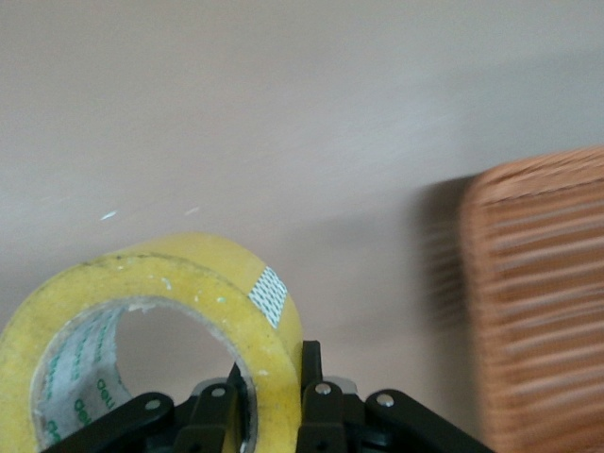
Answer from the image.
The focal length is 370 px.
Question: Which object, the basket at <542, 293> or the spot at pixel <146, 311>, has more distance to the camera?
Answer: The basket at <542, 293> is more distant.

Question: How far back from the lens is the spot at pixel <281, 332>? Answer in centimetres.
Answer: Roughly 12.2cm.

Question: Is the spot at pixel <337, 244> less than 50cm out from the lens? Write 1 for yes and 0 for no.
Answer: 1

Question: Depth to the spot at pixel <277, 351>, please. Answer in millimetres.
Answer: 118mm from the camera.

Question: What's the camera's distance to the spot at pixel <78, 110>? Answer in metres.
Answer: The depth is 0.287m.

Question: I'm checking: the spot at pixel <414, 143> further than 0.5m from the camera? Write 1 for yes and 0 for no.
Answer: 0

